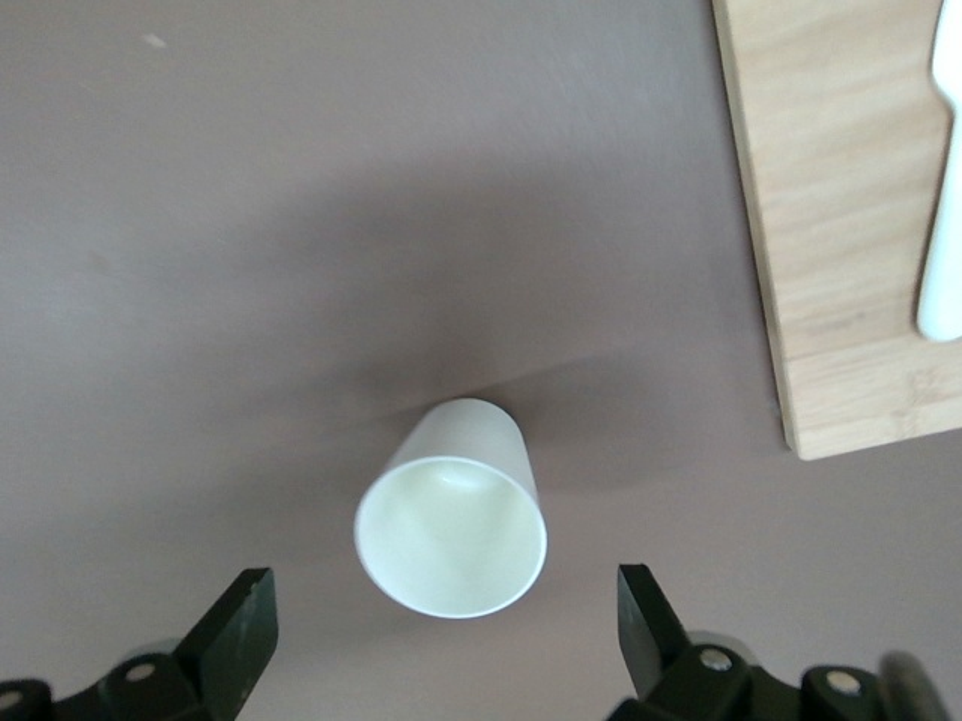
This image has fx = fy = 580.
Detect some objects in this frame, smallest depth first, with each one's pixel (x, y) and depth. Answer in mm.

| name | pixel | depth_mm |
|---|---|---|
| wooden cutting board | [840, 122] | 228 |
| white cup | [453, 526] | 286 |

